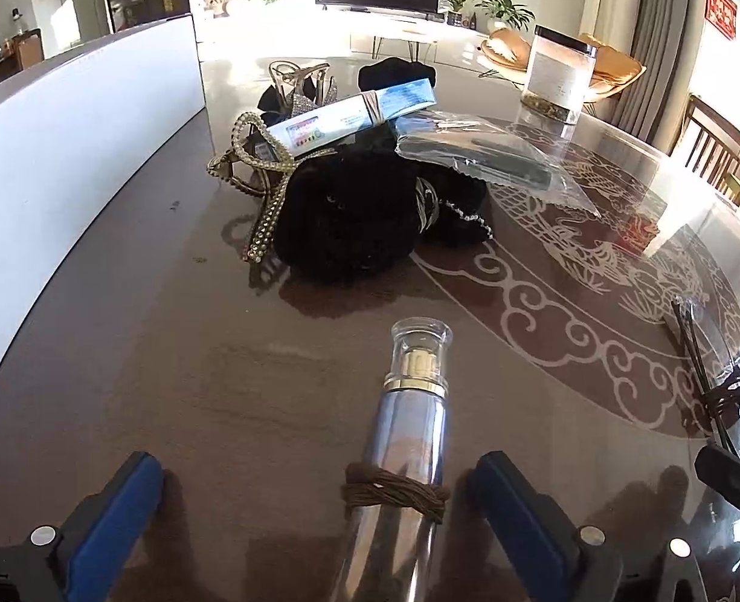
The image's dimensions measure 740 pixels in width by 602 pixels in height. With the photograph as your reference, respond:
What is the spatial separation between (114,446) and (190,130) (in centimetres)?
27.2

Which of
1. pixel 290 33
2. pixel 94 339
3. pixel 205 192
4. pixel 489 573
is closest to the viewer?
pixel 489 573

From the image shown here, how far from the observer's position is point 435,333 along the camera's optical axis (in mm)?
127

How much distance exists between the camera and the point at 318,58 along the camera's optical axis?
476 mm

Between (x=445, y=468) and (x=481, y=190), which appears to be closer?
(x=445, y=468)

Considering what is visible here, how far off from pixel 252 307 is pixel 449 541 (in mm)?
119

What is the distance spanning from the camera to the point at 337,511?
103 millimetres

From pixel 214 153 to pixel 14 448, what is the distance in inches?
9.02

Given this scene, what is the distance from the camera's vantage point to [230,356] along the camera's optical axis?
0.135 m

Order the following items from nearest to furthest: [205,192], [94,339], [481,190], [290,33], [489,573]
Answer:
[489,573] < [94,339] < [481,190] < [205,192] < [290,33]

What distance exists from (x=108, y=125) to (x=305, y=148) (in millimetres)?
135

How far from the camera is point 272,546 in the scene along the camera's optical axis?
93mm

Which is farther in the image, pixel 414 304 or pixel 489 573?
pixel 414 304

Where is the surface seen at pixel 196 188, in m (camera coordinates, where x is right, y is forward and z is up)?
(-0.107, 0.210, 0.074)

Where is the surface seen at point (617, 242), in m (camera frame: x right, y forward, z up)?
(0.184, 0.229, 0.049)

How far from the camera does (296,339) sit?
0.144 m

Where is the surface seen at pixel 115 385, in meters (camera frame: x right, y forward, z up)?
(-0.101, 0.120, -0.031)

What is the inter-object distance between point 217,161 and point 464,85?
0.403 metres

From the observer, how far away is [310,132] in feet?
0.655

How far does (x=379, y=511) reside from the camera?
86mm

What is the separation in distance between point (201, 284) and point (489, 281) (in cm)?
13.7

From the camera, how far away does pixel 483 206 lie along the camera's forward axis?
0.223 m

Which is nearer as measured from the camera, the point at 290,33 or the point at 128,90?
the point at 128,90
